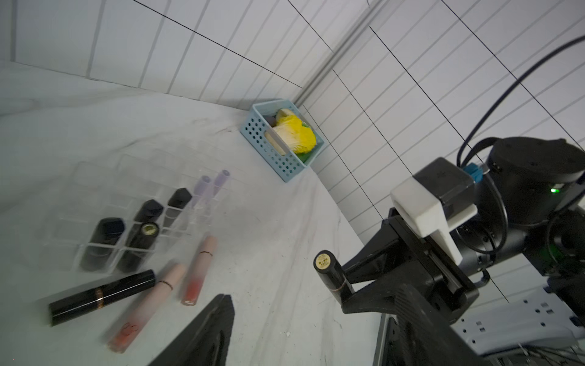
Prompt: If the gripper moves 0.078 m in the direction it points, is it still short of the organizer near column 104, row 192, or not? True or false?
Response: true

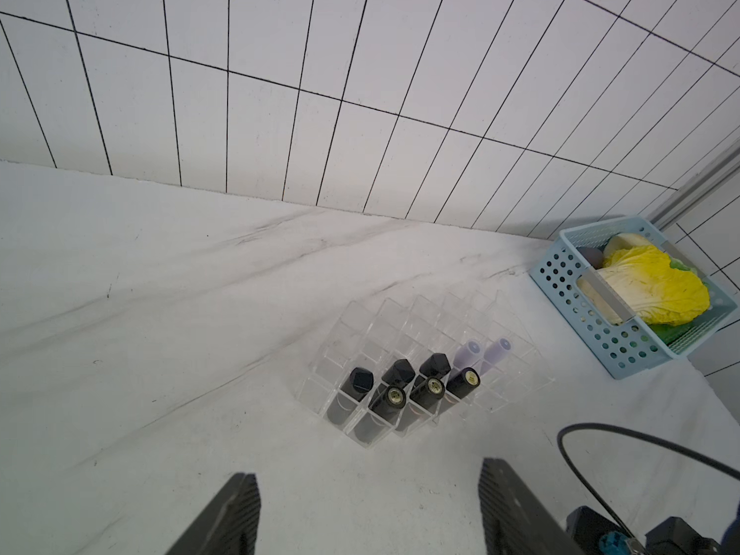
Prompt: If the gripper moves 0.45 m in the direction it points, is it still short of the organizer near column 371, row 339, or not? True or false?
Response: false

